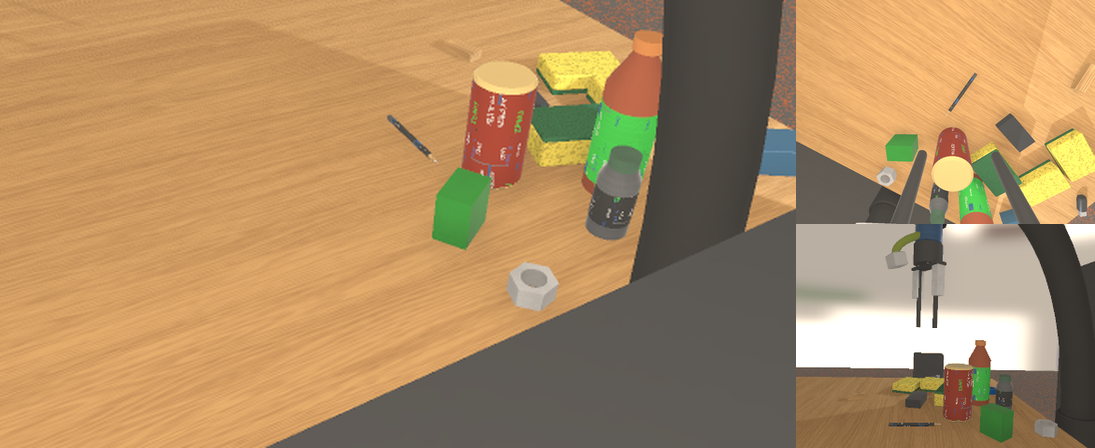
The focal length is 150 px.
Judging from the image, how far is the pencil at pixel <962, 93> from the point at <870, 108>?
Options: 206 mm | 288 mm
206 mm

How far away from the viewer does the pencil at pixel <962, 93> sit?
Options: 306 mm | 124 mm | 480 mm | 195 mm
306 mm

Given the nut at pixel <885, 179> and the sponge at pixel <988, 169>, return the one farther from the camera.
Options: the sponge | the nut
the nut

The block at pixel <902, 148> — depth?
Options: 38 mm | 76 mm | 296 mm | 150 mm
296 mm

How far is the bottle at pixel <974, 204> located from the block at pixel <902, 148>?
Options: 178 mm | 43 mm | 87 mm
178 mm

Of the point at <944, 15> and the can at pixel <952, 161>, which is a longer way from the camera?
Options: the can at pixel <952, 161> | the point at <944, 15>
the point at <944, 15>

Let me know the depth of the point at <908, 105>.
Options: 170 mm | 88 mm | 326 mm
326 mm

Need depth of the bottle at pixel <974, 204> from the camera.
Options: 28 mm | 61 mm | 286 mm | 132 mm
286 mm

